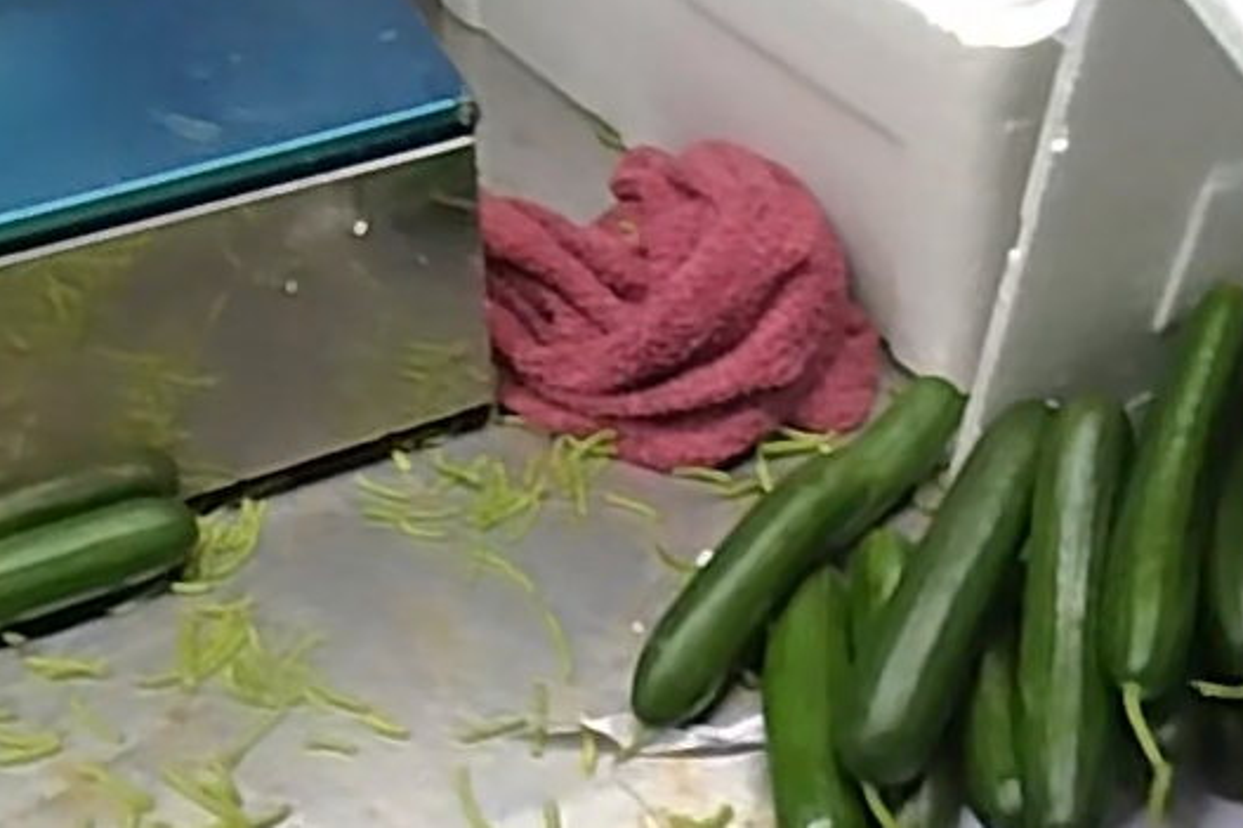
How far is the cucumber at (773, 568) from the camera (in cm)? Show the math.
Edge pixels: (949, 382), (633, 713)
Actual size: about 17.8 cm
Size in pixels = sqrt((949 - 633)^2 + (713 - 382)^2) = 458 px
Focal length: about 1520 px
Distance from the camera = focal length * actual size / size in pixels = 1520 * 17.8 / 458 = 59.1 cm
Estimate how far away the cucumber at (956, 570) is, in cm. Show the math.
Edge pixels: (1030, 400), (863, 779)
Actual size: about 14.3 cm
Size in pixels = sqrt((1030 - 863)^2 + (779 - 400)^2) = 414 px
Distance from the camera = focal length * actual size / size in pixels = 1520 * 14.3 / 414 = 52.5 cm
